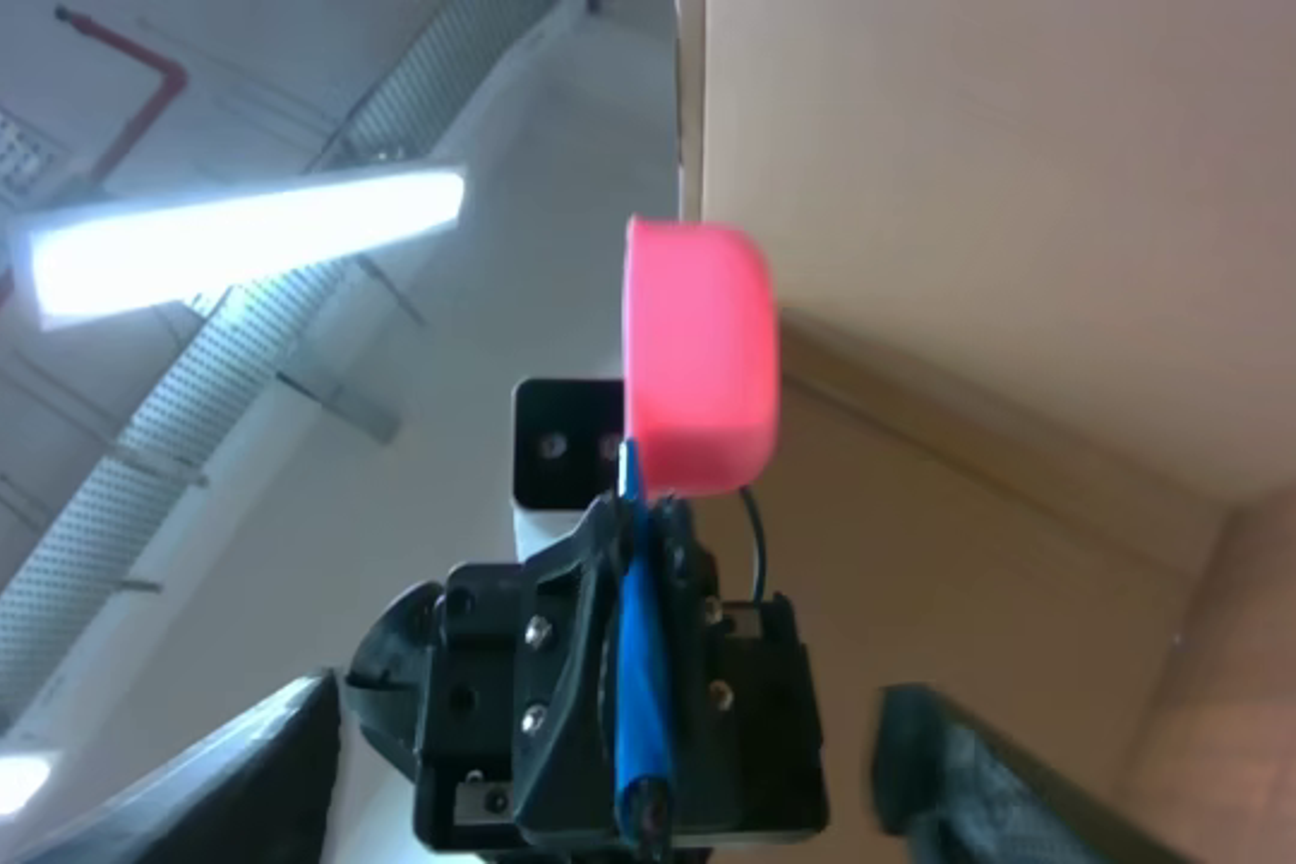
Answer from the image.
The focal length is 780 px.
- How long is the pink scoop near (702, 322) from one end to the other?
[a] 27.8 cm [b] 10.5 cm [c] 6.5 cm [d] 17.1 cm
- [c] 6.5 cm
- Verify: width of the pink scoop near (702, 322) > 2 cm?
[a] Yes [b] No
- [a] Yes
- Report the depth value at the pink scoop near (702, 322).
[a] 11.4 cm [b] 7.3 cm [c] 17.8 cm
- [c] 17.8 cm
